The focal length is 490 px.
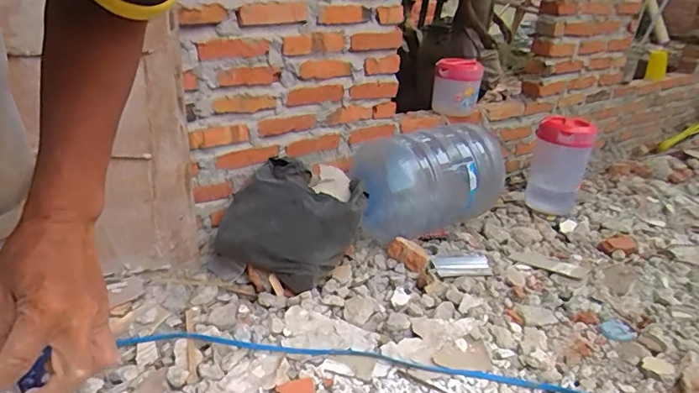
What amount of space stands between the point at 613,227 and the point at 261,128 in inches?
38.89

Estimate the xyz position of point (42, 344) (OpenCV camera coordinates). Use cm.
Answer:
(-21.1, 10.2, 33.4)

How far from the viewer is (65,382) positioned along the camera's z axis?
329 mm

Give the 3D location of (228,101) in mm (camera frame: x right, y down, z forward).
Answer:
(-271, -213, 1088)

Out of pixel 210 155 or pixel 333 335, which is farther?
pixel 210 155

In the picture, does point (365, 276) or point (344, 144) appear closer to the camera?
point (365, 276)

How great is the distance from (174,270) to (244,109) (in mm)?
404

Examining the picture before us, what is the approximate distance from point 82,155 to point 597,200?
5.243ft

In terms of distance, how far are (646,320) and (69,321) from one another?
1.01m

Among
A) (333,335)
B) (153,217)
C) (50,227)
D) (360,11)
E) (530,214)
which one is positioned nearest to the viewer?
(50,227)

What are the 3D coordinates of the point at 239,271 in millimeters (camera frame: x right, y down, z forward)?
(-253, 172, 1113)

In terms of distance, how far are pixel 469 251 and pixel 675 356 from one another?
1.617ft

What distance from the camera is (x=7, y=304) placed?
33.9 cm

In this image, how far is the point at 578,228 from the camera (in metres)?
1.35

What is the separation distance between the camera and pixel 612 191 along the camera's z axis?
1.66m

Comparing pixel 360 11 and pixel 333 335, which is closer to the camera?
pixel 333 335

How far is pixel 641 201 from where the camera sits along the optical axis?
1582 millimetres

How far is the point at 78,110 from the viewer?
1.197 feet

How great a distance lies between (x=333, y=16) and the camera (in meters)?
1.17

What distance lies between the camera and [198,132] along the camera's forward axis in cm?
106.3

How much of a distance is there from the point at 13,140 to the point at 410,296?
77.3cm

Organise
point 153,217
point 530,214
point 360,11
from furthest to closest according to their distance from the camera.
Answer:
point 530,214 > point 360,11 > point 153,217

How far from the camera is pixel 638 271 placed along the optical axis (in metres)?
1.13
